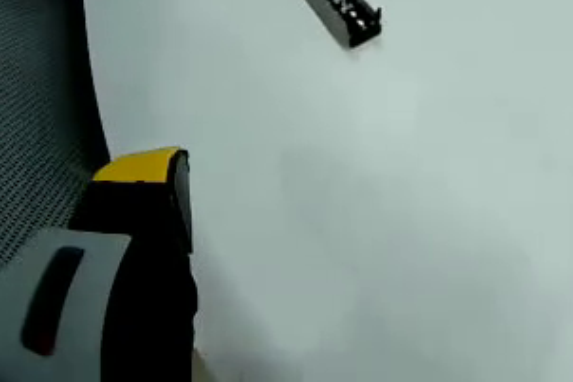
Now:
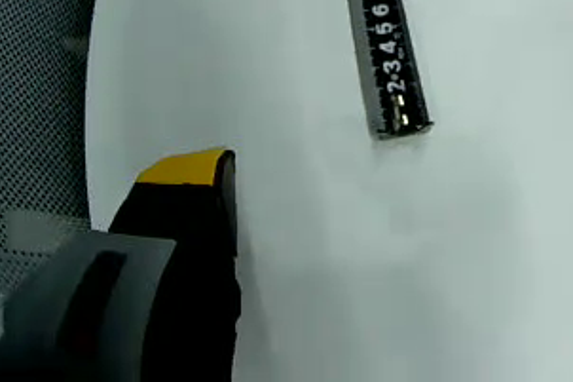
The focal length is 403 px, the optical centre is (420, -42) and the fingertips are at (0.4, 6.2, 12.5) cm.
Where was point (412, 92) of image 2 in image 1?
[373, 24]
